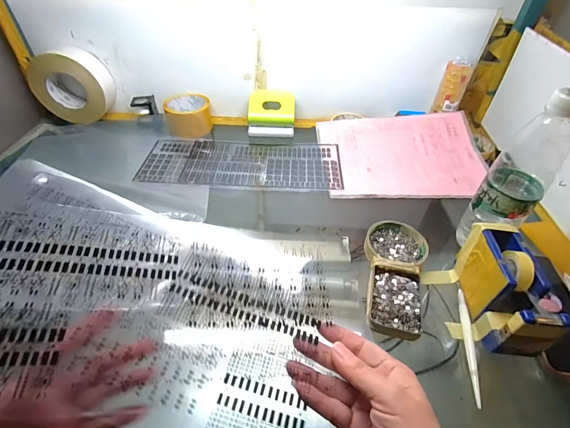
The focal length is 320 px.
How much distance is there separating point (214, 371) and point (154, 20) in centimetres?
83.0

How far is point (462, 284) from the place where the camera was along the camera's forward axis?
0.41 metres

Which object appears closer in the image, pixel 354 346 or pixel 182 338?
pixel 182 338

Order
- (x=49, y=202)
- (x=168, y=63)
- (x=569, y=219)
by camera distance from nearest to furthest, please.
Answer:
(x=49, y=202), (x=569, y=219), (x=168, y=63)

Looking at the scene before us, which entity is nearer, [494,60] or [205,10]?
[494,60]

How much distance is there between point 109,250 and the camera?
0.27 m

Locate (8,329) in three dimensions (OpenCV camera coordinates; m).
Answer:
(-0.189, 0.079, 0.215)

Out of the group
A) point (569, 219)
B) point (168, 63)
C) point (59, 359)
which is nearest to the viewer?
point (59, 359)

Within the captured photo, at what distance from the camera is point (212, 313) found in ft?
0.88

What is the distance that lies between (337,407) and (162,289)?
0.17 m

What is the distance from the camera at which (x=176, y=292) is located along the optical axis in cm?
26.8

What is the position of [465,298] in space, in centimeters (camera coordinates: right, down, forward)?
(22.7, 10.6, 39.6)

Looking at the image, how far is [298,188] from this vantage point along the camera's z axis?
1.822 ft

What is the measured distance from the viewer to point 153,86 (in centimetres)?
81.0

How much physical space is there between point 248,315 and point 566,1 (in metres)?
1.03

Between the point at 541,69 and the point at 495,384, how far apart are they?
0.54 metres

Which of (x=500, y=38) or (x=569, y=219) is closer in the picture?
(x=569, y=219)

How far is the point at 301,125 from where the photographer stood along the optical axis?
729mm

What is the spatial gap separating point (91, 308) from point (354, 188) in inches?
17.20

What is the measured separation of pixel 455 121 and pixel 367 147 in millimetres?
199

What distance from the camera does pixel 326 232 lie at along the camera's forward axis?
71.8 cm

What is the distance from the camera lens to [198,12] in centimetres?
87.2

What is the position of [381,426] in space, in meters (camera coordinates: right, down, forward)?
(0.067, 0.146, 0.217)
